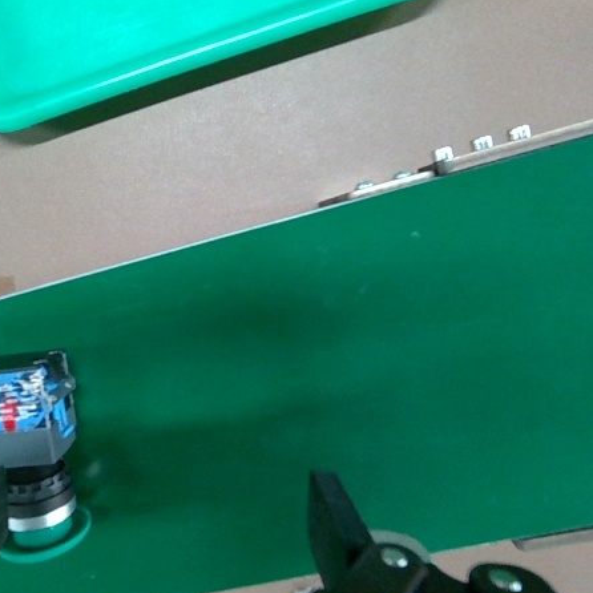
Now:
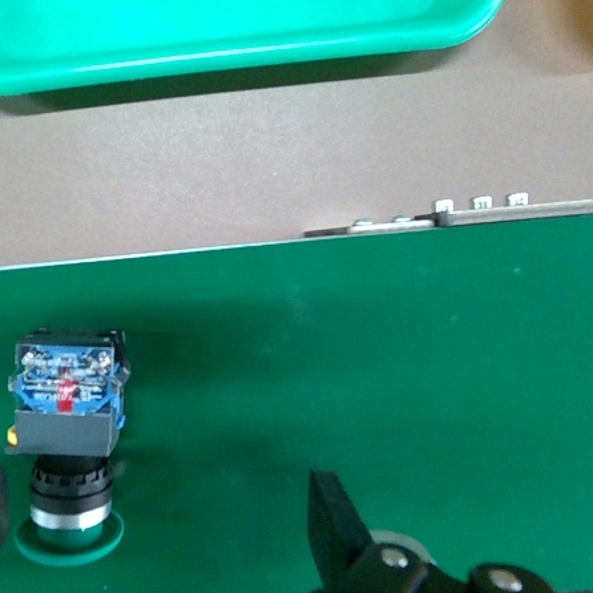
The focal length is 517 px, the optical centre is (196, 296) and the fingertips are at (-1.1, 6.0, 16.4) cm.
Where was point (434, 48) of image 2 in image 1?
out of view
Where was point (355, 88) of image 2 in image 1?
[345, 52]
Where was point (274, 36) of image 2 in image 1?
[253, 20]
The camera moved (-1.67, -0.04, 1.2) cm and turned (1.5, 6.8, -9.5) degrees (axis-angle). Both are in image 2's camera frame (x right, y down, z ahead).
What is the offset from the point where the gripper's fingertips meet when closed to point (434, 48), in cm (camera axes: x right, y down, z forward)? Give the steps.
Match in image 1: out of view, so can't triangulate
Depth by eye ≈ 22.6 cm
Right of the camera ≈ 10.5 cm
Down from the camera ≈ -11.0 cm
From the fingertips = (right, down, depth) - fingertips = (10.5, -11.0, 22.6) - (-1.1, 6.0, 16.4) = (11.6, -17.0, 6.2) cm
If I closed now, would that point be between the fingertips? no
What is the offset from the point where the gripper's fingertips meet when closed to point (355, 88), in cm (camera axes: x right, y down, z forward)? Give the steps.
Match in image 1: (345, 52)
Lens distortion: small
Corrected for the turn = (345, 52) rotated by (-1.5, -6.8, 9.5) degrees = (315, 97)
Disparity in x = 315 - 355 = -40 px
Pixels from centre = 315 - 196 = 119 px
Depth = (focal length · move right - pixels from centre · move ahead) / disparity = (517 · (-1.67) - 119 · 1.2) / (-40) = (-863.39 - 142.8) / (-40) = -1006.19 / (-40) = 25.2 cm
Right of the camera = (x - centre x) · depth / focal length = (355 - 196) · 25.2 / 517 = 7.8 cm
Down from the camera = (y - centre y) · depth / focal length = (88 - 296) · 25.2 / 517 = -10.1 cm
From the fingertips = (right, down, depth) - fingertips = (7.8, -10.1, 25.2) - (-1.1, 6.0, 16.4) = (8.9, -16.1, 8.8) cm
If I closed now, would that point be between the fingertips? no
